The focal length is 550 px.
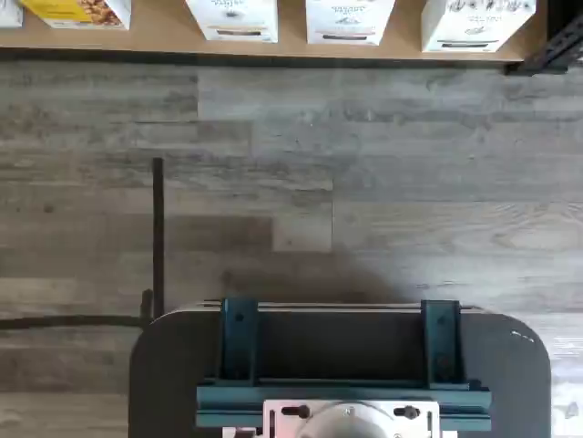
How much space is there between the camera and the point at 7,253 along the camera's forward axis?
1.013 m

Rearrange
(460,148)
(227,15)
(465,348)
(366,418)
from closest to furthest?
(366,418)
(465,348)
(227,15)
(460,148)

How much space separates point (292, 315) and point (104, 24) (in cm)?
59.8

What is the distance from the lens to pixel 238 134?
3.273 ft

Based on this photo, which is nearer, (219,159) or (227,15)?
(227,15)

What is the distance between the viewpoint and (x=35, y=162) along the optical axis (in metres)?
1.010

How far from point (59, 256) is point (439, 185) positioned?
2.303ft

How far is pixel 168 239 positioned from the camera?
1.003 meters

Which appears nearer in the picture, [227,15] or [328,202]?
[227,15]

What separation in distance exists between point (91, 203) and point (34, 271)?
16.2 centimetres

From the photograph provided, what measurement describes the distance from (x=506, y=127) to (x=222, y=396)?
708mm

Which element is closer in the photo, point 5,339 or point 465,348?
point 465,348

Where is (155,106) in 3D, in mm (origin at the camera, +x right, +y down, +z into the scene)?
(-262, -223, 1002)

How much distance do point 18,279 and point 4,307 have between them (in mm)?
57

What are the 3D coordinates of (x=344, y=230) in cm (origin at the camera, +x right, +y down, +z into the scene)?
(8.2, 0.2, 99.1)

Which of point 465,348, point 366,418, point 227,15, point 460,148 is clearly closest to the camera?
point 366,418

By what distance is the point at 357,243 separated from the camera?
0.990 m

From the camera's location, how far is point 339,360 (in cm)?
64.9

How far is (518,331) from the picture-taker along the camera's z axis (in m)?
0.652

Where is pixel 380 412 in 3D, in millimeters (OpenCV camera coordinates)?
(81, 183, 552)

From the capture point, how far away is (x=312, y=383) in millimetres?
581

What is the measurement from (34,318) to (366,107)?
2.353ft

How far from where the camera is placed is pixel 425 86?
38.96 inches
